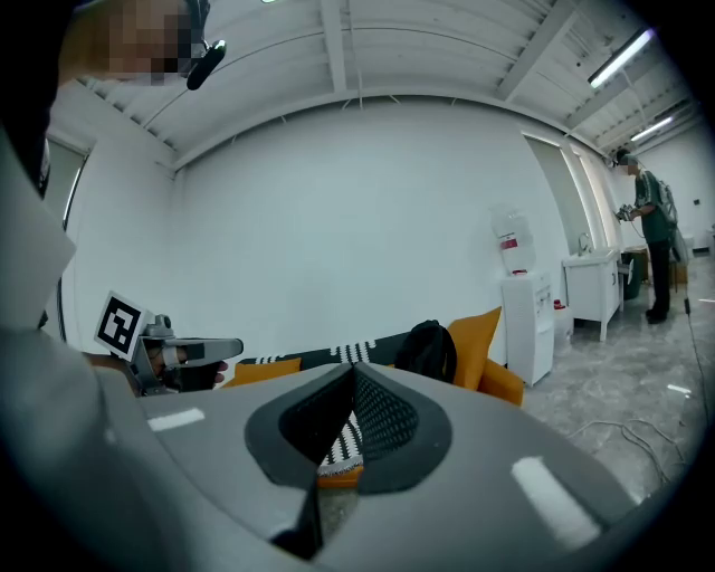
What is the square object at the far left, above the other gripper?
It is a black and white fiducial marker.

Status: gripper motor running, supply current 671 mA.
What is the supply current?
671 mA.

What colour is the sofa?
The sofa is orange-yellow.

Between the surface at <467, 159> and the backpack at <427, 349>, how far is it, in centimeters? Tell me briefly.
About 167.9 centimeters apart.

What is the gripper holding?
Nothing.

distance from camera to the backpack at <427, 349>, in centimeters? Answer in a sentence.
It's 67.3 centimeters away.

